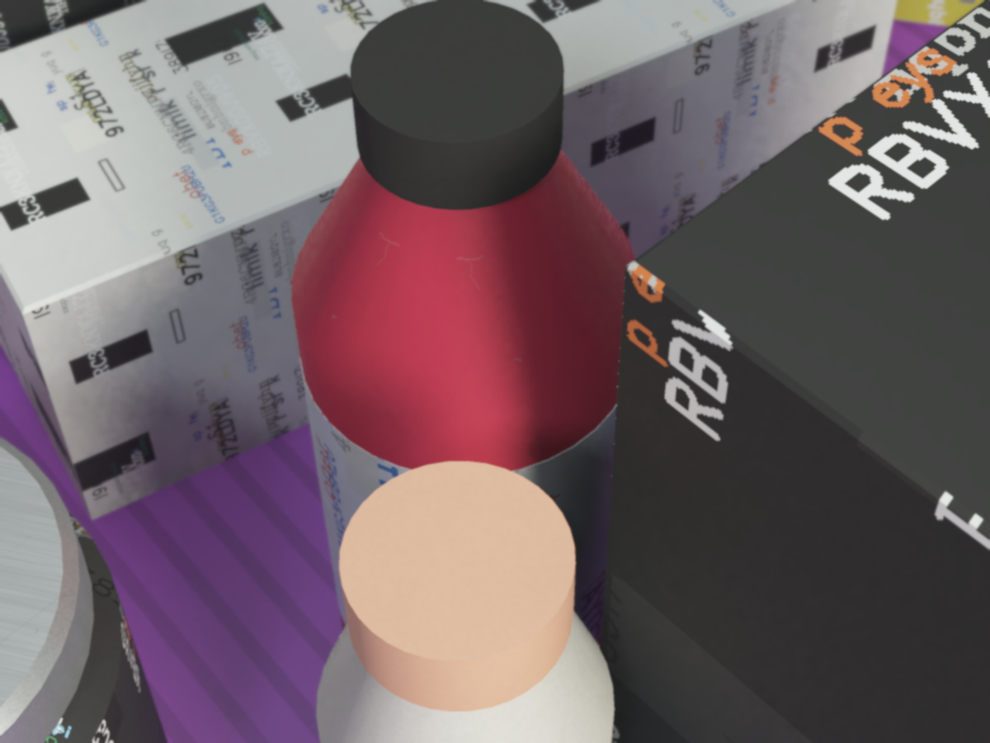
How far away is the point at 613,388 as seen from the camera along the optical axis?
28.2cm

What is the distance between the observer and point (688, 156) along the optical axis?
39.9cm

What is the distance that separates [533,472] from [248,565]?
0.363 feet

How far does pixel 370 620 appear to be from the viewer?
0.22 meters

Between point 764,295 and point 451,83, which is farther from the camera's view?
point 451,83

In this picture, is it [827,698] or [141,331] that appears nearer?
[827,698]

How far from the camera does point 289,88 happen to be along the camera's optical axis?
36.4cm

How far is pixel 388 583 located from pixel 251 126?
156 millimetres

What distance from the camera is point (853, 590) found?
212 mm

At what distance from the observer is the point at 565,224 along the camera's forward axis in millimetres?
264

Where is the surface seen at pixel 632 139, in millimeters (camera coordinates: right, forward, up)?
(30, 384, 50)

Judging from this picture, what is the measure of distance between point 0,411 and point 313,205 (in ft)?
0.33

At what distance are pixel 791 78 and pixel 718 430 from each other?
0.20 metres

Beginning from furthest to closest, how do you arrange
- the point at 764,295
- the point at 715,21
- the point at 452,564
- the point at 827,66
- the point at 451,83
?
the point at 827,66 → the point at 715,21 → the point at 451,83 → the point at 452,564 → the point at 764,295

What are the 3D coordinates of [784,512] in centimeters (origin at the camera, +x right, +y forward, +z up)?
(3.5, 21.4, -1.7)

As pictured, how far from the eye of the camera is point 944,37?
23.3 centimetres

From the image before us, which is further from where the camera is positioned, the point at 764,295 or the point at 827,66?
the point at 827,66

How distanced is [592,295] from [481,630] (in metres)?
0.07

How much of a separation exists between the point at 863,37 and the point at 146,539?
193mm

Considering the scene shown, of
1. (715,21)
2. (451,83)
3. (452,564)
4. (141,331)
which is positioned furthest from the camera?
(715,21)

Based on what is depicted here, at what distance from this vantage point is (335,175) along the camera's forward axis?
0.35m

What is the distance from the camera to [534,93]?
24.7cm

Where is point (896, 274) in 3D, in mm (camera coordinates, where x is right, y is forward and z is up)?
(47, 208, 11)
